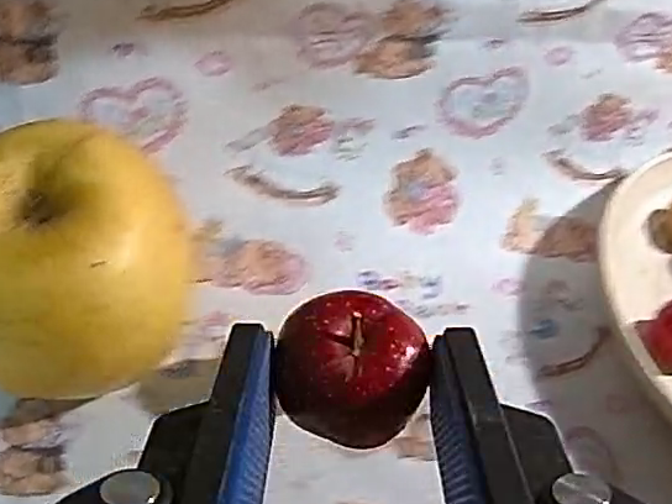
Prompt: If the picture were rotated 90 degrees to the right, would the small dark red apple at (355, 366) sit below or above the big yellow apple at (58, 255)?
Response: below

Prompt: After the wrist spins the camera half a turn around its viewing axis, where would the big yellow apple at (58, 255) be relative to the small dark red apple at (355, 366): right or left?
Response: right

